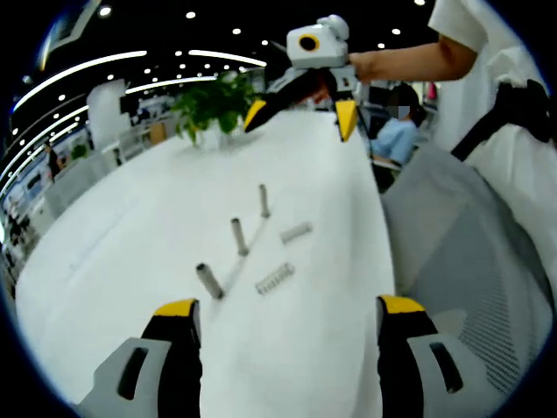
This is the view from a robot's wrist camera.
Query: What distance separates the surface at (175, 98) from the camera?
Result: Estimated at 434.6 centimeters.
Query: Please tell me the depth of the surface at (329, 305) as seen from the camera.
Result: 18.2 centimeters or so.
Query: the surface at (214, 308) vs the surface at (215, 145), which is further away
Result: Looks like the surface at (215, 145).
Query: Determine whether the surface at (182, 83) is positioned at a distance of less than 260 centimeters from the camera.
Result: no
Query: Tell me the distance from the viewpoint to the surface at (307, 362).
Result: The surface at (307, 362) sits about 13.1 centimeters away.
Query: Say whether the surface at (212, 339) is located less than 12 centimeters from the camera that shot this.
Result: no
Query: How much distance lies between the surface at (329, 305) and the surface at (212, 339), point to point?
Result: About 13.4 centimeters apart.
